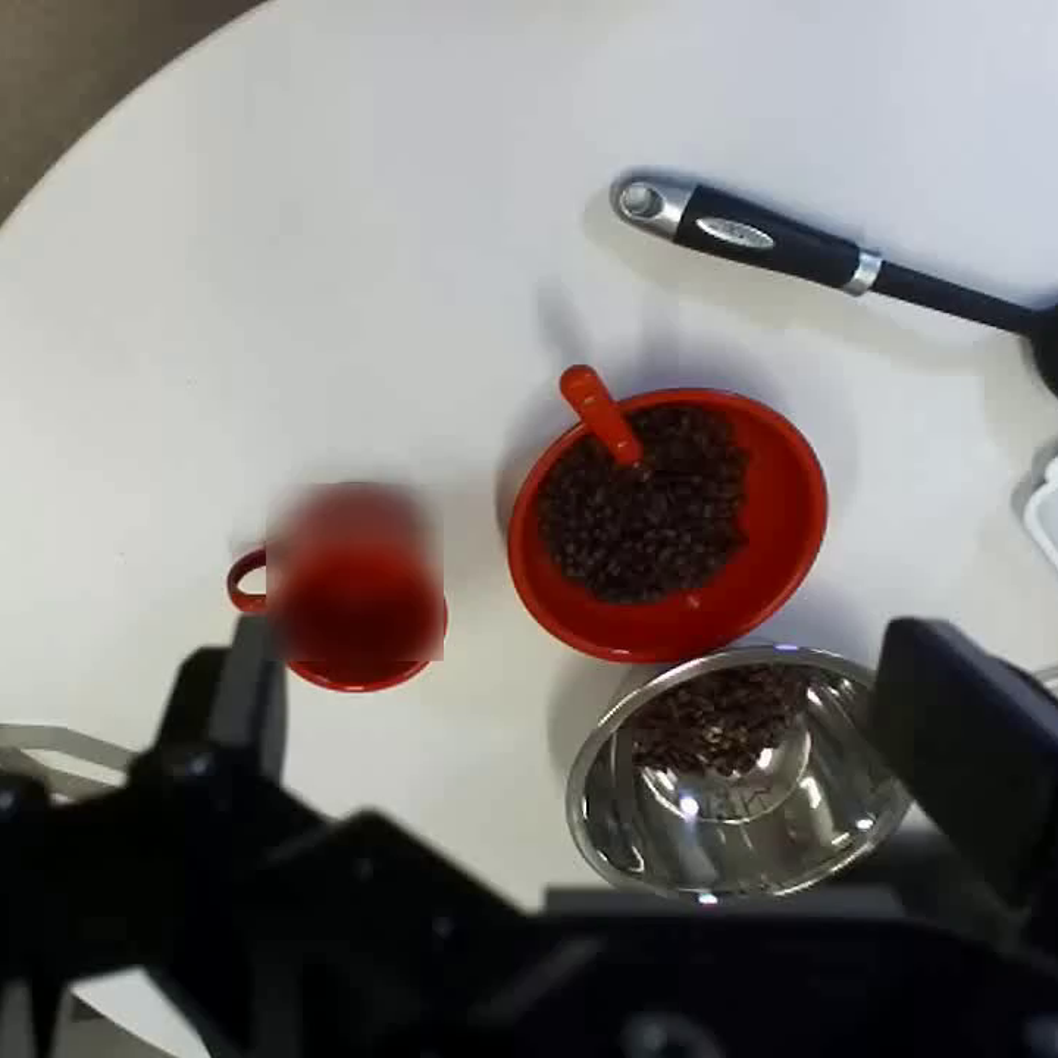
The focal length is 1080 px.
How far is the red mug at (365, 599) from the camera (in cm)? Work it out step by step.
Physical span ≈ 11.5 cm
Opposite edges: (290, 516), (425, 665)
Span in the image = √((425 - 290)² + (665 - 516)²) = 201 px
Depth = focal length · physical span / span in the image = 1080 · 11.5 / 201 = 61.8 cm
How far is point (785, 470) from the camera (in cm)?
59.1
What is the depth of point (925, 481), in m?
0.612
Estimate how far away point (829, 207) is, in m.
0.530
